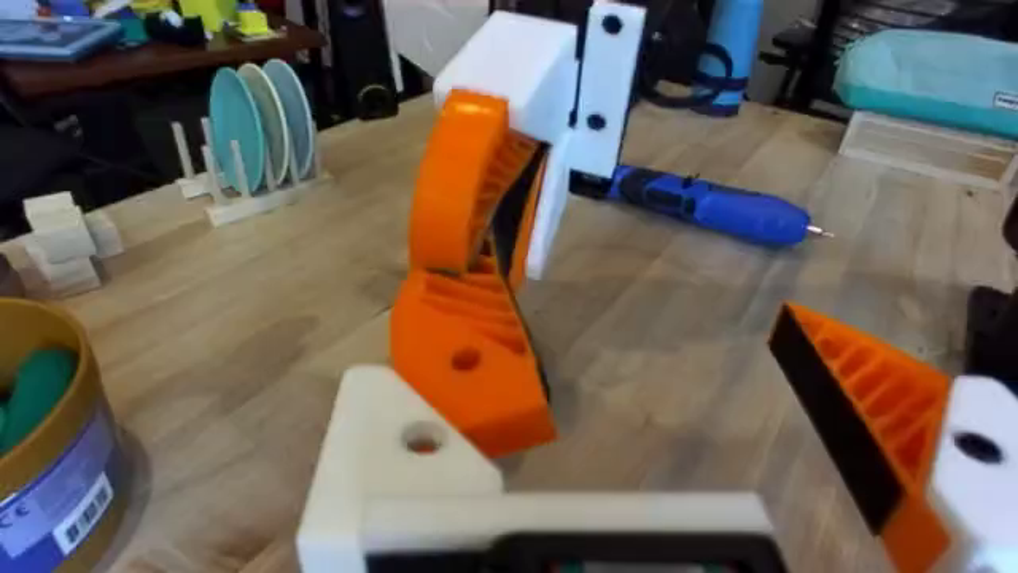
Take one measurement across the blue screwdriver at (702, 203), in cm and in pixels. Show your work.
Physical size ≈ 4.3 cm
Endpoints: (698, 225), (708, 182)
Size in pixels = √((708 - 698)² + (225 - 182)²) = 44 px
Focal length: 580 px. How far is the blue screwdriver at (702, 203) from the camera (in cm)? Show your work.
Depth = focal length · physical size / size in pixels = 580 · 4.3 / 44 = 56.7 cm
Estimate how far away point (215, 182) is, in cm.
54.2
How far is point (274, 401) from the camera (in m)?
0.371
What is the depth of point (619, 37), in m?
0.205
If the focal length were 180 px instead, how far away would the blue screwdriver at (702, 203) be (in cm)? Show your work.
Depth = focal length · physical size / size in pixels = 180 · 4.3 / 44 = 17.6 cm
